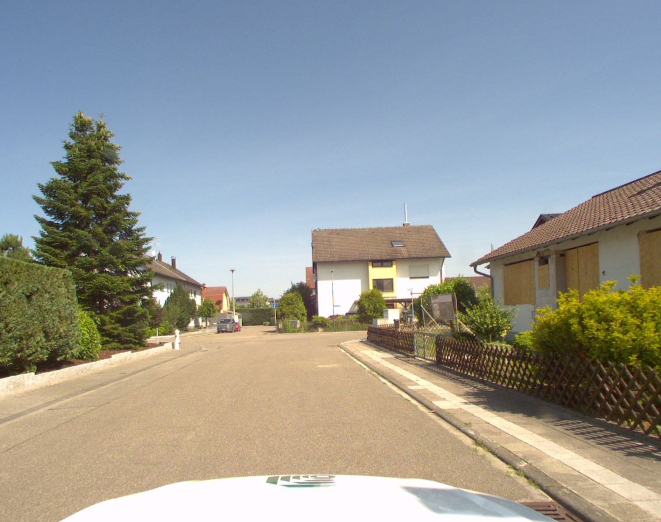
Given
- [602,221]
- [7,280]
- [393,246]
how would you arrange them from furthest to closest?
[393,246], [602,221], [7,280]

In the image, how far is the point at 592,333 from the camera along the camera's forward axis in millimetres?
5833

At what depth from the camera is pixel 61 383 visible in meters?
9.34

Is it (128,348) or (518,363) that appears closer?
(518,363)

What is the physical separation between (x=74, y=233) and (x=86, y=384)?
9227 mm

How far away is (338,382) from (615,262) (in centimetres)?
839

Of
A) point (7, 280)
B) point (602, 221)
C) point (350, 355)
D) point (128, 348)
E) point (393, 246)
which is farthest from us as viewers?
point (393, 246)

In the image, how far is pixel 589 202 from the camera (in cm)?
1952

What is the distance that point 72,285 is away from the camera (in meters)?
11.5

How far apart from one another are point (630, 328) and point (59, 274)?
12.3 m

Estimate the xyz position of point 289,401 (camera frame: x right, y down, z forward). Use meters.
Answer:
(-0.72, 2.37, 7.00)

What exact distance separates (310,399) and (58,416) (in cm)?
407

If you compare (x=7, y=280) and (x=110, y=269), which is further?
(x=110, y=269)

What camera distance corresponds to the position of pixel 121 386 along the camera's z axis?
352 inches

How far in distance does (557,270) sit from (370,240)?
31.8 meters

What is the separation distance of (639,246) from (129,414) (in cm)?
1227

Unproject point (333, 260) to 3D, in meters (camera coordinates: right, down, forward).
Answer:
(0.11, 0.07, 42.50)

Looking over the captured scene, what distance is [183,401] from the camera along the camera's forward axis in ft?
22.9

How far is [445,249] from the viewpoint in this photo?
4418cm

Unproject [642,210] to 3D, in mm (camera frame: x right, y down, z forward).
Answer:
(7135, -1074, 10671)

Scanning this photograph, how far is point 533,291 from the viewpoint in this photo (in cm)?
1594

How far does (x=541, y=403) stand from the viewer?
6.55m
